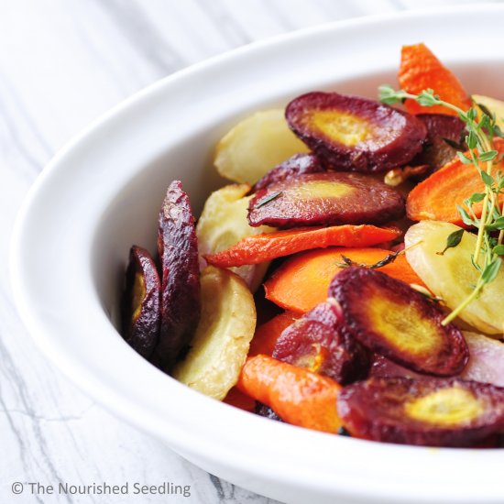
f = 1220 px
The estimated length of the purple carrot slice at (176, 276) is 0.052 m.
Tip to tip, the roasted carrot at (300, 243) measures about 0.054 m.
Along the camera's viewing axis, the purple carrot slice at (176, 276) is 0.329 m out.
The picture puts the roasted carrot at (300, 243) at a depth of 0.334 m.
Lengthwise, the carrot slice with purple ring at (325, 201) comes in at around 0.044 m.
